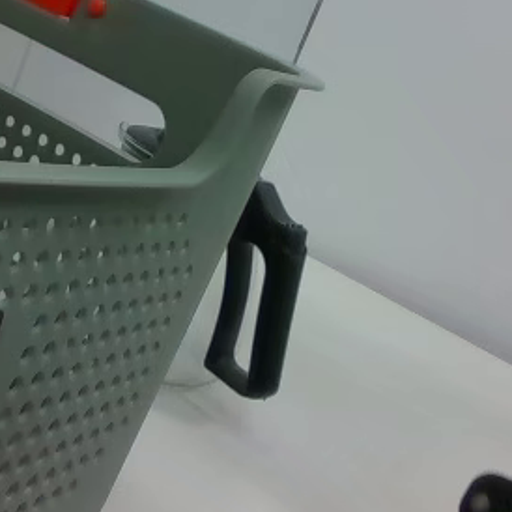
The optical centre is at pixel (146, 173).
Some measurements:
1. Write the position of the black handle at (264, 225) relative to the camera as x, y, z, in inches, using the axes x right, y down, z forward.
(2.3, 1.0, 22.4)
